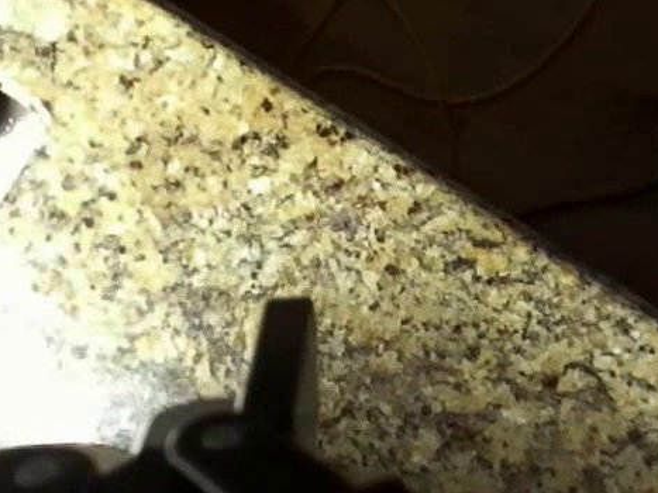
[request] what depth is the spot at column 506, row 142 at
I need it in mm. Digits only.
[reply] 1381
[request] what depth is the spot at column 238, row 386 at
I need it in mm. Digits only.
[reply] 556
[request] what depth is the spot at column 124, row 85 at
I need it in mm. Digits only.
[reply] 593
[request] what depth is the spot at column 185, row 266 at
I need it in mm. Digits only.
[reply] 572
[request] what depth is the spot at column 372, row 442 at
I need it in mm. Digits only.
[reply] 532
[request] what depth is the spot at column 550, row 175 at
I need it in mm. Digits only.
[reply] 1358
